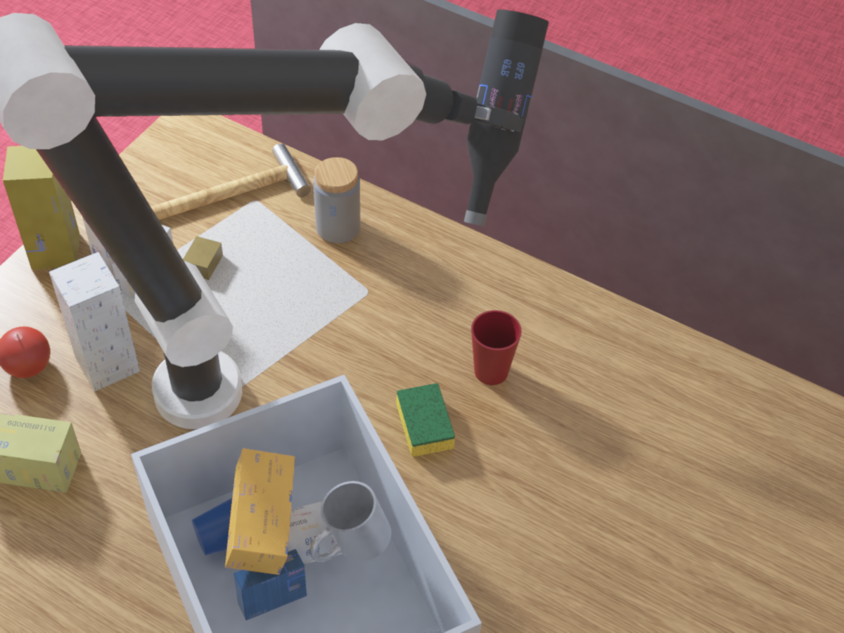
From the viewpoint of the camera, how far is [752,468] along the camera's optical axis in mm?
1863

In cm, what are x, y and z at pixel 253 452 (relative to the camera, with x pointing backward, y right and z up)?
(-164.1, -21.6, -17.4)

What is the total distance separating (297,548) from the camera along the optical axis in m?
1.648

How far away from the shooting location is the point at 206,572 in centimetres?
173.1

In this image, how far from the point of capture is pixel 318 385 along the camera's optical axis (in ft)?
5.655

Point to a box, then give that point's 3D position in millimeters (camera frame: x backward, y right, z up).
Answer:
(96, 321), at (-1803, -459, -6)

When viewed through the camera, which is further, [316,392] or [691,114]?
[691,114]

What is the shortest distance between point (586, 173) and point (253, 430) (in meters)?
0.848

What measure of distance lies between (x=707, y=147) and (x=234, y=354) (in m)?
0.827

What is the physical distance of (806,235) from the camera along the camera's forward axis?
2.091m

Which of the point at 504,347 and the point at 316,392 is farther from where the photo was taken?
the point at 504,347

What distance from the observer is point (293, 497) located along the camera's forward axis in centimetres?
180.6

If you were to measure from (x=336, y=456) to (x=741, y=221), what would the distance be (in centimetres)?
80.6

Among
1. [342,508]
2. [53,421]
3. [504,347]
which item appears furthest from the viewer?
[504,347]

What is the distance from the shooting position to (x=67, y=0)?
3536 millimetres

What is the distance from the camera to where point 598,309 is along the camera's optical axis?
2040 millimetres

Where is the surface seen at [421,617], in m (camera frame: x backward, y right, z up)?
(-1.699, 0.000, -0.400)

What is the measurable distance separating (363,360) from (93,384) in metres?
0.403

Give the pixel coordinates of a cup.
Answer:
(494, 336)
